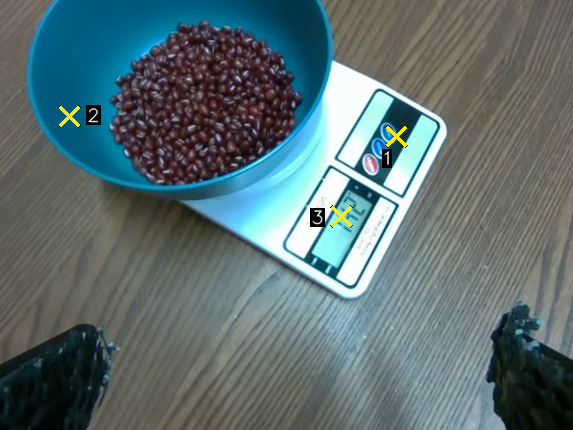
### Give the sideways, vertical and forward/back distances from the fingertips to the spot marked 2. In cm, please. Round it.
14 cm to the left; 1 cm up; 17 cm forward

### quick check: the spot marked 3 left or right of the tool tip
right

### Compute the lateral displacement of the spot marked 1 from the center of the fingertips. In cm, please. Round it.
7 cm to the right

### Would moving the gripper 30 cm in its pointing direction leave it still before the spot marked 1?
no

